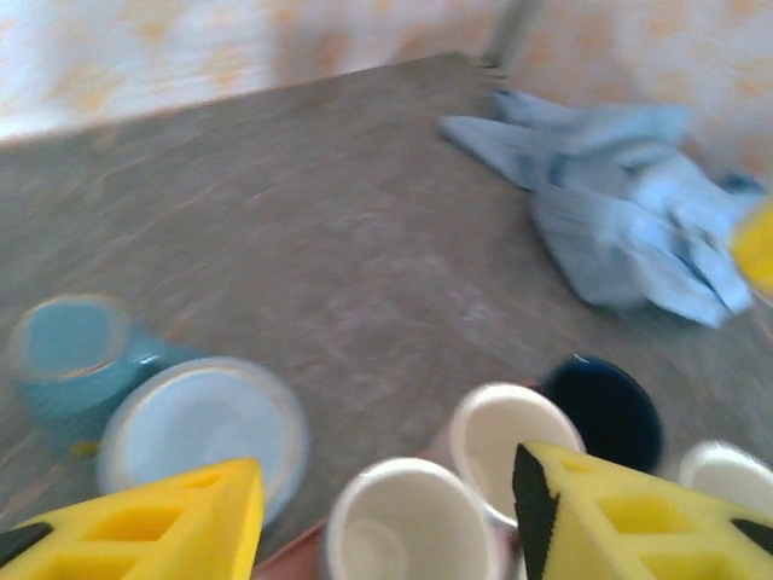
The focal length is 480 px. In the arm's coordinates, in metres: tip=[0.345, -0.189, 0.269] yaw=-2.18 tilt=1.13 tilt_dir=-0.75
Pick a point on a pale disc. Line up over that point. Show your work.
Pale disc: pixel (199, 421)
Spot straight below the gripper: below the image
Error right in the image ≈ -0.058 m
Error up in the image ≈ 0.071 m
Image right, in the arm's axes = (cos(yaw), sin(yaw)) = (cos(-2.18), sin(-2.18)) = (-0.572, -0.820)
Image up, in the arm's axes = (-sin(yaw), cos(yaw)) = (0.820, -0.572)
Move = error right × image right + error up × image up = -0.058 × (-0.572, -0.820) + 0.071 × (0.820, -0.572) = (0.091, 0.007) m
New position = tip + move = (0.345, -0.189) + (0.091, 0.007) = (0.436, -0.182) m
Distance to move = √(0.091² + 0.007²) = 0.091 m
Lined up before the move (within 0.02 m)? 0.091 ≥ 0.02, so no
